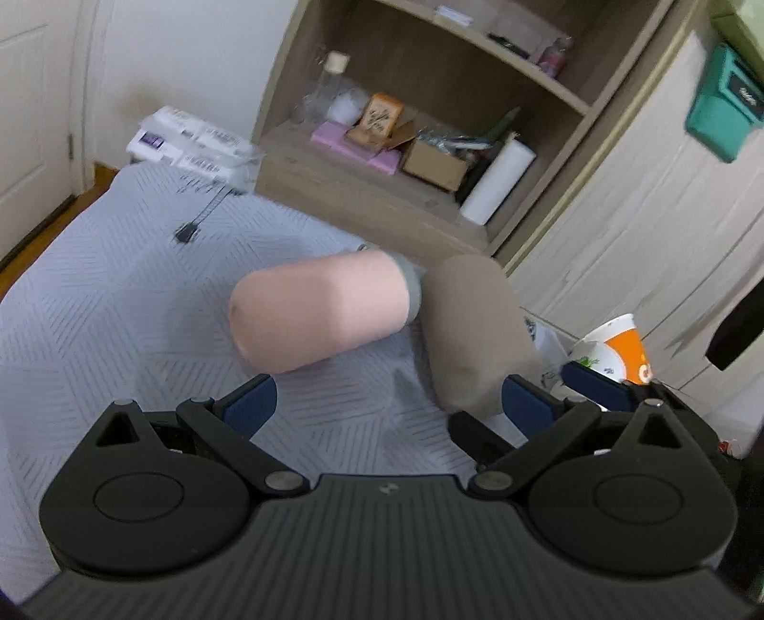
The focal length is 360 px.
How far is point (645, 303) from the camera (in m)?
0.578
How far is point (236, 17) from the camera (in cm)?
65.9
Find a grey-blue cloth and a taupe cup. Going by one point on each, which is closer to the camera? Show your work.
Grey-blue cloth: pixel (96, 296), depth ≈ 17.5 cm
Taupe cup: pixel (473, 334), depth ≈ 22.1 cm
Depths: 17.5 < 22.1
Closer: grey-blue cloth
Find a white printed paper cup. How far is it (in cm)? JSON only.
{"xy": [599, 353], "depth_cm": 28.2}
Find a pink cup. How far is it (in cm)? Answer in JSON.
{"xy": [320, 310], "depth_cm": 19.3}
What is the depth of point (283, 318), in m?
0.180
